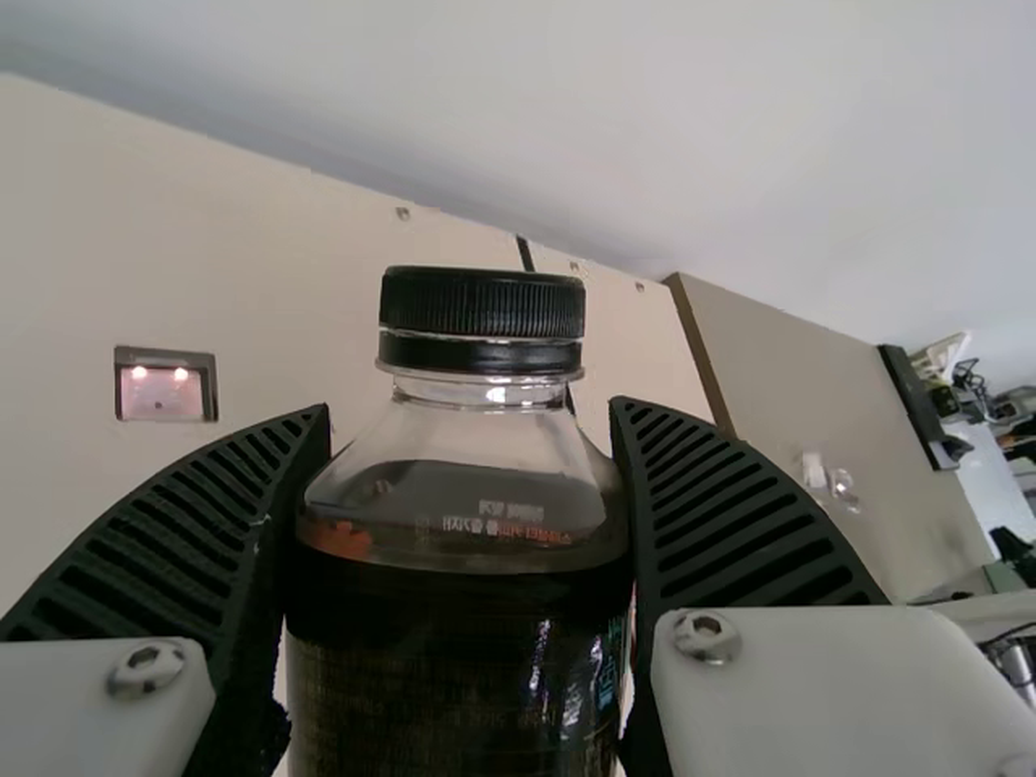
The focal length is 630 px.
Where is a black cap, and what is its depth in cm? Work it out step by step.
Location: (534, 311)
Edge pixels: (477, 373), (485, 271)
Apparent size = sqrt((485 - 477)^2 + (373 - 271)^2) = 102 px
True size: about 1.6 cm
Depth = focal length * true size / apparent size = 630 * 1.6 / 102 = 9.9 cm
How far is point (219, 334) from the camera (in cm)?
43.3
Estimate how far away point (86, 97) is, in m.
0.433
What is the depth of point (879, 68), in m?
0.566
